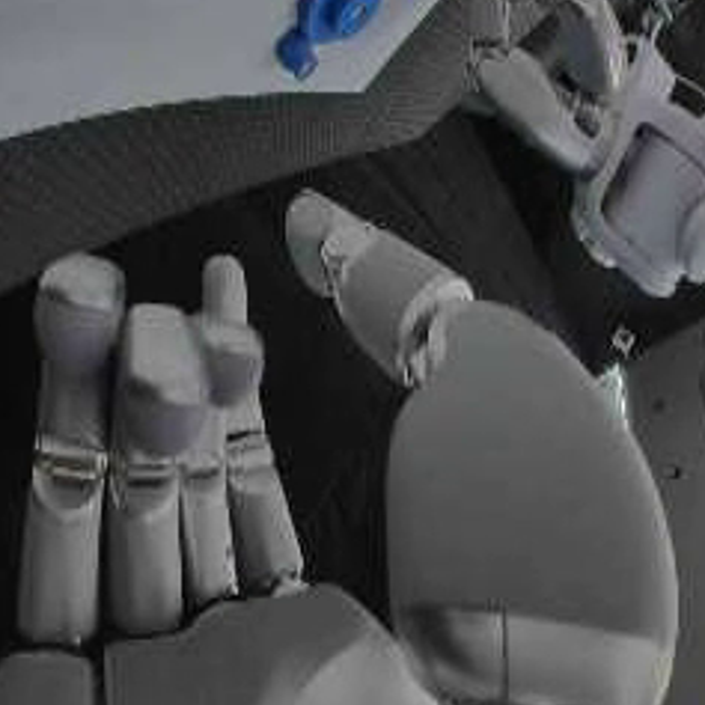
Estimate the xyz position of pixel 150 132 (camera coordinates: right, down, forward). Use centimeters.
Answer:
(-11.5, -10.3, 19.9)

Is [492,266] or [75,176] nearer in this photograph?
[75,176]

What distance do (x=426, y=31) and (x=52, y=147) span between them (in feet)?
1.125

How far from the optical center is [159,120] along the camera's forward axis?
19.8 cm

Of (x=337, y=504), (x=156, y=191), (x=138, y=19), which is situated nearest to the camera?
(x=138, y=19)

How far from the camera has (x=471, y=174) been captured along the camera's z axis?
87.98 inches

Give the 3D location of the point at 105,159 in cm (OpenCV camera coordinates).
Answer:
(-13.5, -8.8, 18.5)

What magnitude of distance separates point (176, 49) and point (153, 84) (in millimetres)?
19

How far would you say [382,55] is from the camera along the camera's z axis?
1.055 ft

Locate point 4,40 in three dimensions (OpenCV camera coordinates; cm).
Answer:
(-11.5, -8.7, 8.7)

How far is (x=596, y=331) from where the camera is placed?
304.8 centimetres

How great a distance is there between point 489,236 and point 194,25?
2229 millimetres

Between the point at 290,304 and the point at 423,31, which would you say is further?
the point at 290,304

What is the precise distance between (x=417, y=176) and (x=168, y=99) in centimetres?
166.7

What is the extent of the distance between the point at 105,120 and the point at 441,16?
0.322 m

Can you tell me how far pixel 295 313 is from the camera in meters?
0.949

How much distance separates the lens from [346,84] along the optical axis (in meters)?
0.329

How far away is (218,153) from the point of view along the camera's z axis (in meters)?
0.277

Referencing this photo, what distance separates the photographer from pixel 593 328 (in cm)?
304.7

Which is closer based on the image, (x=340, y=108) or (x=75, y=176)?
(x=75, y=176)

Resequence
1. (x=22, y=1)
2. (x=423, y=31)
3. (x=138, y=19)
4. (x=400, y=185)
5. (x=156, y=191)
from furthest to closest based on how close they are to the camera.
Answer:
(x=400, y=185) → (x=423, y=31) → (x=156, y=191) → (x=138, y=19) → (x=22, y=1)

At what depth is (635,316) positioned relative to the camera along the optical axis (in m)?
2.740

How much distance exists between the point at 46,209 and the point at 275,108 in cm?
17.8
